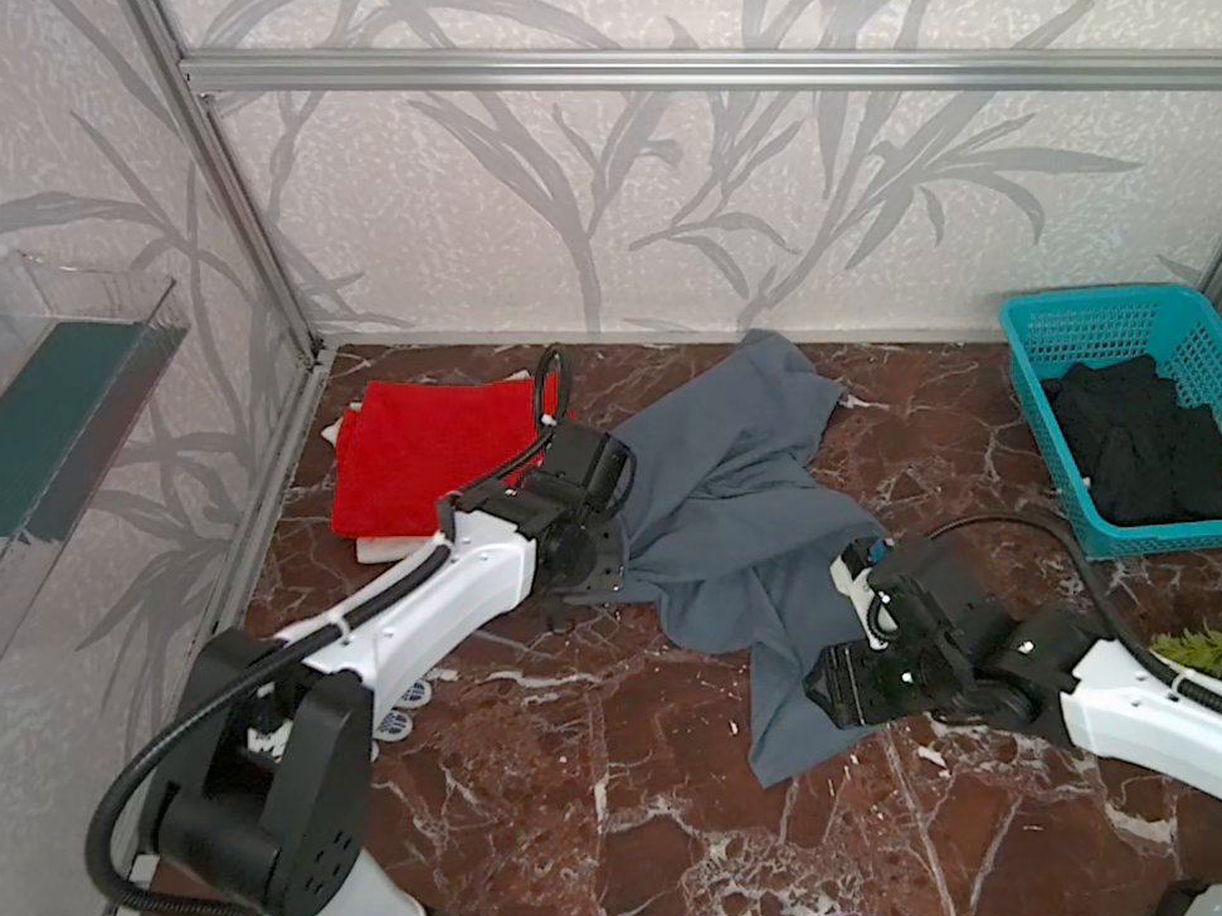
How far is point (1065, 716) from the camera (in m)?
0.58
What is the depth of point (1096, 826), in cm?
84.6
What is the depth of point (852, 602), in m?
0.78
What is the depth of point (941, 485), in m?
1.10
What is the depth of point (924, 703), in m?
0.71
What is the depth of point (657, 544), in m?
1.01
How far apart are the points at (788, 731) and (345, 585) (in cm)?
49.9
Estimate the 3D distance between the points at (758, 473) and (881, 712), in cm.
40.2
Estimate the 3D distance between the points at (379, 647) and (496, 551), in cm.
11.7
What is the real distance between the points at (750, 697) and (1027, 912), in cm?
30.2
